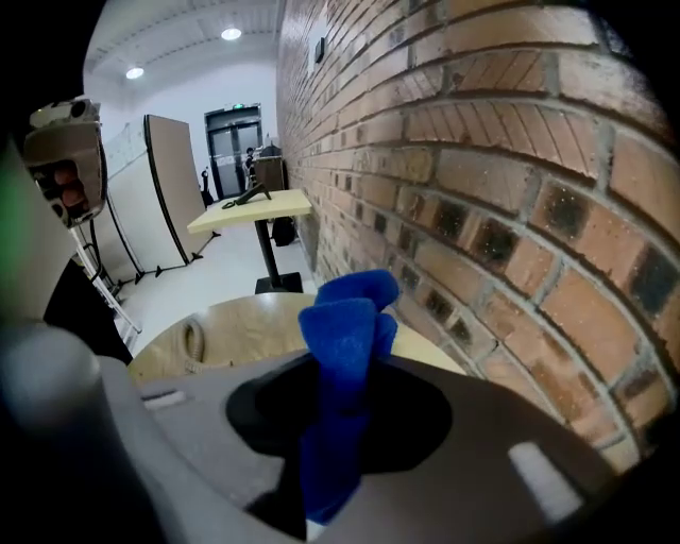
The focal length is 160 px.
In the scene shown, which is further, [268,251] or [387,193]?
[268,251]

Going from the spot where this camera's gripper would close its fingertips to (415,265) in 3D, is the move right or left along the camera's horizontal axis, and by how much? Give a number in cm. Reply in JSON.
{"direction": "right", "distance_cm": 13.3}

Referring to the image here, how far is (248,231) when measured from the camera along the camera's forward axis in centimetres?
225.2

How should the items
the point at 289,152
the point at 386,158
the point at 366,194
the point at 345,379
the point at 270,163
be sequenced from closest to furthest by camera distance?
1. the point at 345,379
2. the point at 386,158
3. the point at 366,194
4. the point at 289,152
5. the point at 270,163

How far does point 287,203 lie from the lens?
77.1 centimetres

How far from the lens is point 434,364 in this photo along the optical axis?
194mm

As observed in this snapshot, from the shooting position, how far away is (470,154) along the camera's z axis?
0.407ft

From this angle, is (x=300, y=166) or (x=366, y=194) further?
(x=300, y=166)

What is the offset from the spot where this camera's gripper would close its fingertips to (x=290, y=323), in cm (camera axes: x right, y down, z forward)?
(-7.6, 3.0, 14.1)

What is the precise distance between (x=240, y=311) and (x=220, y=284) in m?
1.422

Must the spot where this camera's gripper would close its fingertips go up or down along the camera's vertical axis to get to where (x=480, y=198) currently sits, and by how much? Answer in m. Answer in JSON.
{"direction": "up", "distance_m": 0.133}

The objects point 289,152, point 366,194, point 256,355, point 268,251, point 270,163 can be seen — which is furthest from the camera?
point 270,163

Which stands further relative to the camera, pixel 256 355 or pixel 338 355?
pixel 256 355

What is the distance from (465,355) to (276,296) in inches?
13.04

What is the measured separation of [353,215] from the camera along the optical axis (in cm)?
44.1

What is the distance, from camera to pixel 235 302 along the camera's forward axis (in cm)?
27.4

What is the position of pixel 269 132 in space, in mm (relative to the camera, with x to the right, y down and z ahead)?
(-2033, -3956, 3443)

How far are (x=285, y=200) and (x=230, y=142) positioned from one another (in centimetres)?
529.8

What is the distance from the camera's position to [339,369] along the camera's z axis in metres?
0.085

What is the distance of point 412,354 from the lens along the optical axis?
0.213 metres

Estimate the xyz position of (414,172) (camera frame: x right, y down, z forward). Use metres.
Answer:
(0.111, -0.151, 0.207)

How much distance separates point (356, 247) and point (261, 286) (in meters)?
1.097

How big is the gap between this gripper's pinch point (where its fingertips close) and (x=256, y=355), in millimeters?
162

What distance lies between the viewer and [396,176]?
0.245m

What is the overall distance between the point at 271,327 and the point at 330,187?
522 mm

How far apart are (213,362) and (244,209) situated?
74.0cm

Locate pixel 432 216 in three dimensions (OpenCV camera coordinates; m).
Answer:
(0.129, -0.079, 0.201)
